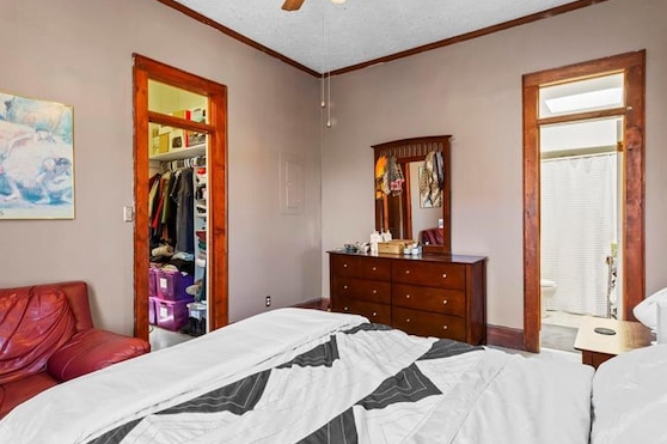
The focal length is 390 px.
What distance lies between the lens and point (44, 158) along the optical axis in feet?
8.10

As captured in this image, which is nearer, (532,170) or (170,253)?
(532,170)

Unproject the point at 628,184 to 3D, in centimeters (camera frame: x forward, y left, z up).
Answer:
(290, -229, 29)

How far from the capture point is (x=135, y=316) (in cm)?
292

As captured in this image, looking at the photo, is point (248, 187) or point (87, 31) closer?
point (87, 31)

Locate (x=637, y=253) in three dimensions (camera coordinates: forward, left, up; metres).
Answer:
(2.87, -2.34, -0.24)

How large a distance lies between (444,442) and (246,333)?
1.04 metres

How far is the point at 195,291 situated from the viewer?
4.22 m

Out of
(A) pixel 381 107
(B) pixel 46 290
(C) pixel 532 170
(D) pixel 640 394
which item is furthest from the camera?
(A) pixel 381 107

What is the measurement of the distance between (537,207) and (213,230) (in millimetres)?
2863

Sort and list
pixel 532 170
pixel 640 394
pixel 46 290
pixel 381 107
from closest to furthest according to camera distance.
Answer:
pixel 640 394, pixel 46 290, pixel 532 170, pixel 381 107

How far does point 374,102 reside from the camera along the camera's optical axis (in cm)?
430

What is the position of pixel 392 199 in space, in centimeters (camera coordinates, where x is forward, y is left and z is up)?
(411, -64, 24)

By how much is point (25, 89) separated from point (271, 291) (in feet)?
8.33

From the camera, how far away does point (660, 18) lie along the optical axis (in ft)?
9.16

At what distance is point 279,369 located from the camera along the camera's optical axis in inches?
55.0

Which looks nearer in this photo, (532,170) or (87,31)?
(87,31)

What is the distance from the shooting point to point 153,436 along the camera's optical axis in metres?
0.97

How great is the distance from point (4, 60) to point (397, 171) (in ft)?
10.3

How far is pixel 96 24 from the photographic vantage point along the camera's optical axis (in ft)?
9.03

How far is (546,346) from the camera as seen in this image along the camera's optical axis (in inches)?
140

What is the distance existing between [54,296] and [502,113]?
364 centimetres

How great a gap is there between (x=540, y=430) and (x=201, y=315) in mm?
3694
